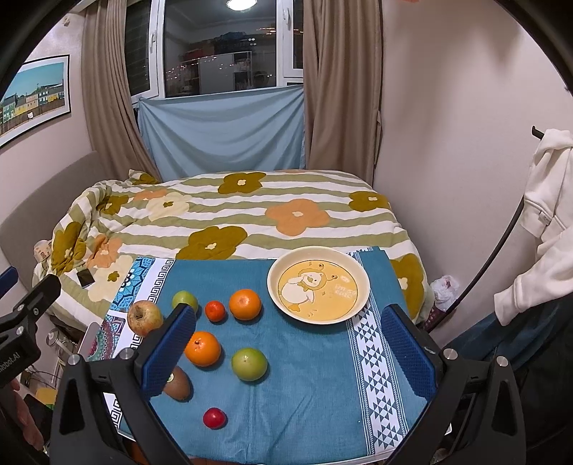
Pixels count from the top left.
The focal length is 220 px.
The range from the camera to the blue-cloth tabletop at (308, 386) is 28.7 centimeters.
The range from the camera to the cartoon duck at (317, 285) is 44.4 centimeters.
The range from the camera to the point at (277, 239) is 87.4 centimeters.
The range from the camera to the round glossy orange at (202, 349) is 29.0 centimeters.
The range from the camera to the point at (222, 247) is 82.7 centimeters.
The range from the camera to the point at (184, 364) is 30.5 centimeters.
